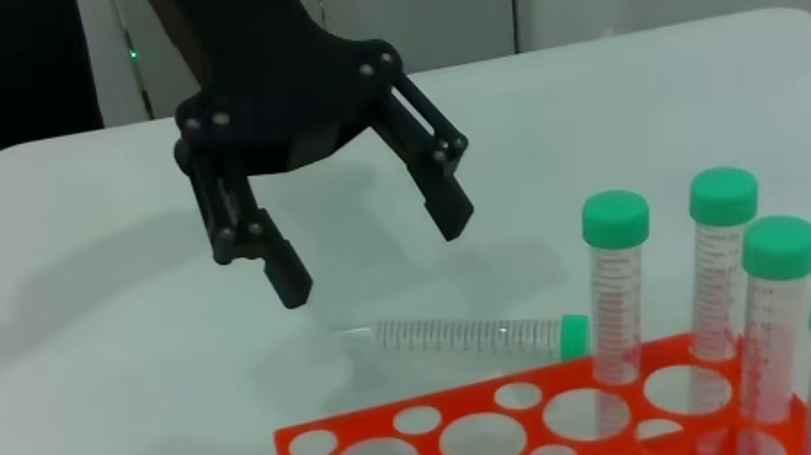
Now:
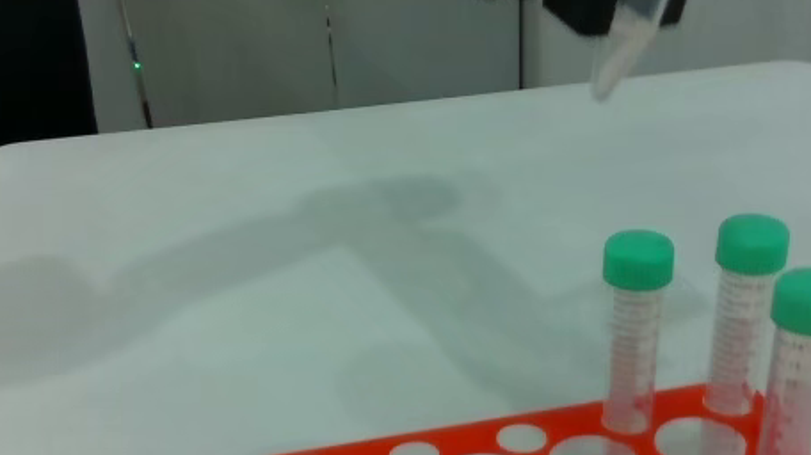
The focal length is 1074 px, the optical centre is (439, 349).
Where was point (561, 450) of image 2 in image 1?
[555, 405]
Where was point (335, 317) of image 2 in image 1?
[337, 292]
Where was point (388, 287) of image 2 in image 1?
[387, 260]
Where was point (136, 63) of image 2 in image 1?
[132, 52]
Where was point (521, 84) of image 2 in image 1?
[513, 46]
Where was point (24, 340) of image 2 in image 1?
[41, 335]
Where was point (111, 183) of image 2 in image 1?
[112, 177]
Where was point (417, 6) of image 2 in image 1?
out of view
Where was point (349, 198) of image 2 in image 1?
[344, 175]
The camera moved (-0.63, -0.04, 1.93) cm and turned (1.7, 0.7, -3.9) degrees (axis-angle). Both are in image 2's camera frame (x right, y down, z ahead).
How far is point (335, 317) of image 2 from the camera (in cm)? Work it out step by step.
Same point in image 1: (337, 292)
Lens distortion: small
Corrected for the turn = (337, 292) rotated by (-1.7, -0.7, 3.9) degrees = (327, 317)
Parallax in x = 327 − 335 = -8 px, too small to triangulate
Depth ≈ 54.6 cm
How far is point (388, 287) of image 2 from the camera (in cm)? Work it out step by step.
Same point in image 1: (387, 260)
Lens distortion: small
Corrected for the turn = (387, 260) rotated by (-1.7, -0.7, 3.9) degrees = (379, 288)
Parallax in x = 379 − 388 = -9 px, too small to triangulate
Depth ≈ 57.1 cm
